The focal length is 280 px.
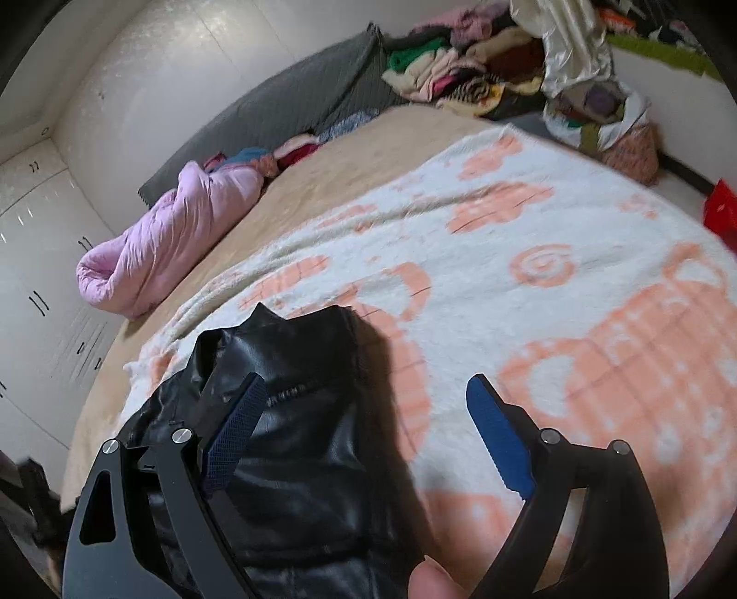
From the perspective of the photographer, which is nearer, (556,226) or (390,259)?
(556,226)

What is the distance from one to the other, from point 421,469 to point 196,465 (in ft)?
0.48

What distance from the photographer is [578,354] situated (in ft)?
0.51

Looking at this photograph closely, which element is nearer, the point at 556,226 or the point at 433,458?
the point at 433,458

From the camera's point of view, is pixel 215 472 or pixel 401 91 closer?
pixel 215 472

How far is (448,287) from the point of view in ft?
0.85

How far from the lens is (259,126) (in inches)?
59.57

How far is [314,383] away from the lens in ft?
0.64

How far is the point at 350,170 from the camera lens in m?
0.74

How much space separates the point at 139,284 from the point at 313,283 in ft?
2.97

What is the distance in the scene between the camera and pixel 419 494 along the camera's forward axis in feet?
0.49

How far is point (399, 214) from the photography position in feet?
1.31

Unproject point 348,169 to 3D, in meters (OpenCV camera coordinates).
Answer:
(-0.051, -0.382, 0.750)

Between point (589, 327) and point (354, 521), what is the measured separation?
206mm

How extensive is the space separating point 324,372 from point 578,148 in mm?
1316

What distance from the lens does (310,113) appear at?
4.867ft

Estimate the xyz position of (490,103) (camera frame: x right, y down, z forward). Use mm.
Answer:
(582, -935, 991)

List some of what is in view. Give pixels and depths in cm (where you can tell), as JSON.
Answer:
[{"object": "jacket", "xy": [295, 414]}, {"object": "rolled pink quilt", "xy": [175, 240], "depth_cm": 82.6}, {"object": "blanket", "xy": [552, 286], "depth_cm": 20.0}, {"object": "grey pillow", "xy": [286, 106], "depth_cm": 145.4}]
